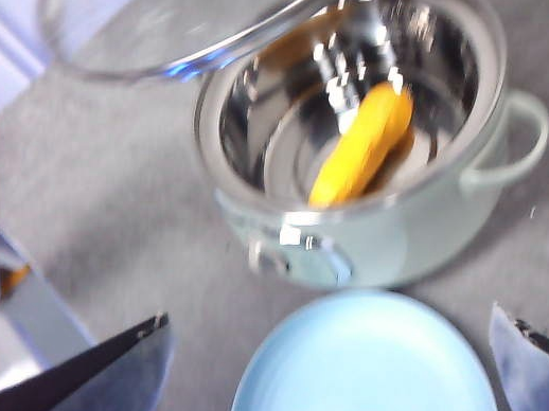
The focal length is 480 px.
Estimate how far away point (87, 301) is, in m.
0.497
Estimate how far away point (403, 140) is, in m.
0.437
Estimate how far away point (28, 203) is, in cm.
59.5
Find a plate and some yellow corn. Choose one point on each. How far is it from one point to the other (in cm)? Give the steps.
Plate: at (364, 395), depth ~ 37.2 cm
Yellow corn: at (360, 142), depth ~ 38.6 cm
Offset in the image plane ~ 20.0 cm
Depth offset = 38.6 - 37.2 = 1.4 cm
Total distance = sqrt(offset in the image plane**2 + depth offset**2) = sqrt(20.0**2 + 1.4**2) = 20.0 cm
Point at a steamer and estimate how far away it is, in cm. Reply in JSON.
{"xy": [411, 236], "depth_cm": 33.2}
